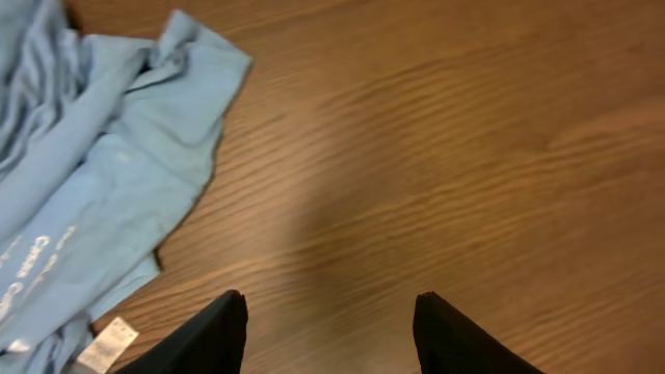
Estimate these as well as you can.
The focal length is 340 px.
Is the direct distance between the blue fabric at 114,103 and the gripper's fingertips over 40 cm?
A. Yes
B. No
B
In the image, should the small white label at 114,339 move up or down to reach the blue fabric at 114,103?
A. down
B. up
B
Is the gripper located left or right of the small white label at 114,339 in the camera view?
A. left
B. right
B
